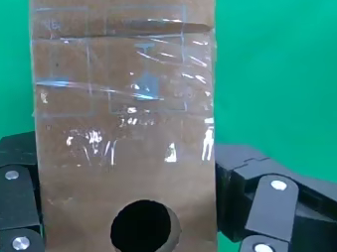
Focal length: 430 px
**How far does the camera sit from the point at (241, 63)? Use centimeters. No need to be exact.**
It's roughly 50 cm from the lens.

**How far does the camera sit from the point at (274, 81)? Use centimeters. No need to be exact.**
It's roughly 50 cm from the lens.

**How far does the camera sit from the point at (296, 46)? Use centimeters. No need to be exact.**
It's roughly 51 cm from the lens.

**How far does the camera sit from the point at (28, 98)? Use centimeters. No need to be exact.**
It's roughly 45 cm from the lens.

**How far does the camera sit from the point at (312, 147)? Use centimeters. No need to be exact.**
It's roughly 51 cm from the lens.

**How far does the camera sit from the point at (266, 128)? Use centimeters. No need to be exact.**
It's roughly 50 cm from the lens.

